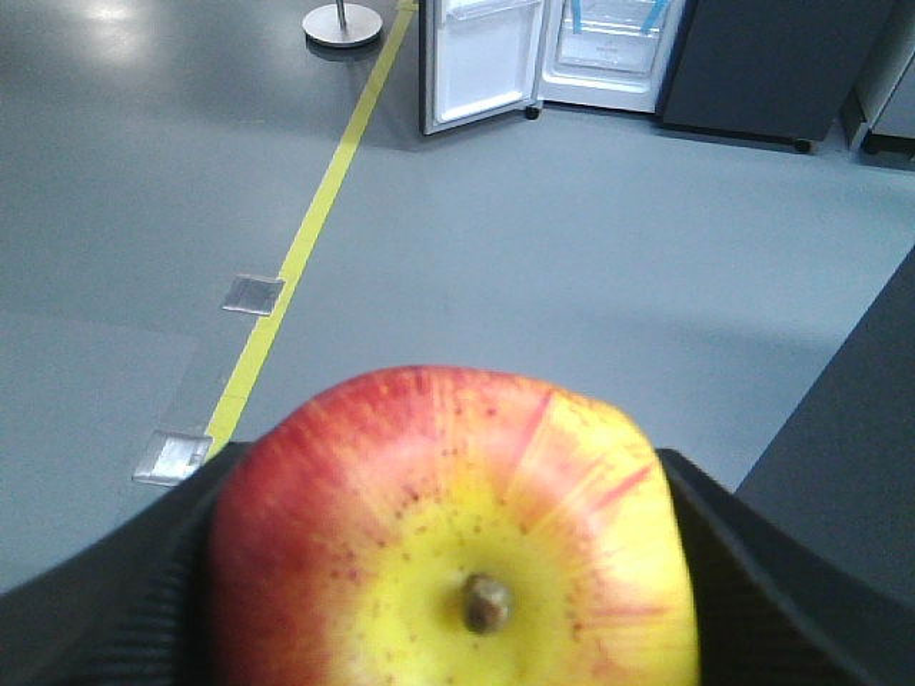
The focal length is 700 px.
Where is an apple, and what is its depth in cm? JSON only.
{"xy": [443, 525], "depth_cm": 8.8}
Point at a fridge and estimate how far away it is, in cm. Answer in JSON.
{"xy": [493, 56], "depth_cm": 196.5}
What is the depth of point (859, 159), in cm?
211.2
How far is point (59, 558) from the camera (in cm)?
126.0
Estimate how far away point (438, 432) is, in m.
0.093
